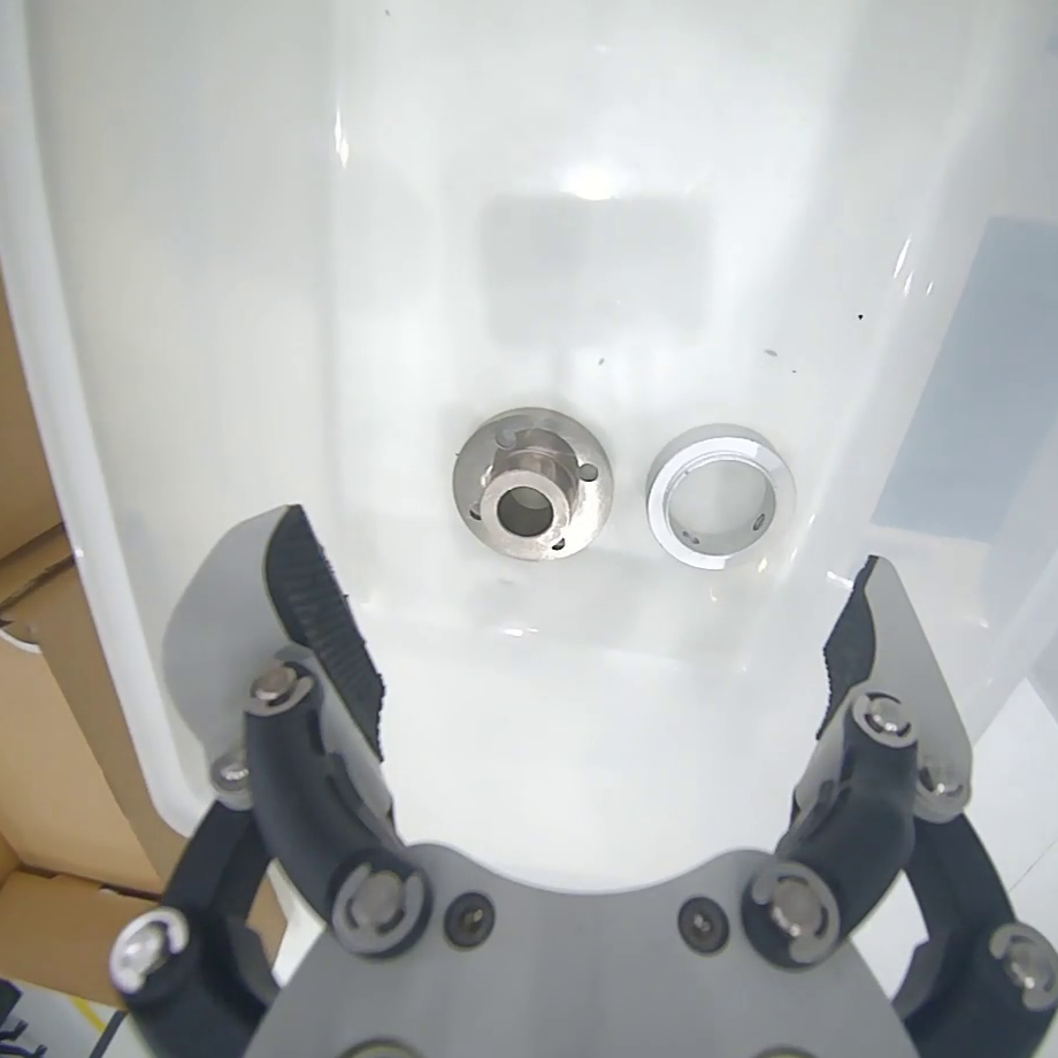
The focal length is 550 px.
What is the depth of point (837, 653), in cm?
11.4
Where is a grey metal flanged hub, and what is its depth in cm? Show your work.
Location: (531, 493)
Edge pixels: (453, 484), (612, 484)
Size in pixels = 612 - 453 = 159 px
True size ≈ 5.5 cm
Distance from the camera = focal length × true size / size in pixels = 550 × 5.5 / 159 = 19.0 cm
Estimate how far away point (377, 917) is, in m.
0.055
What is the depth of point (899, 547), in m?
0.203
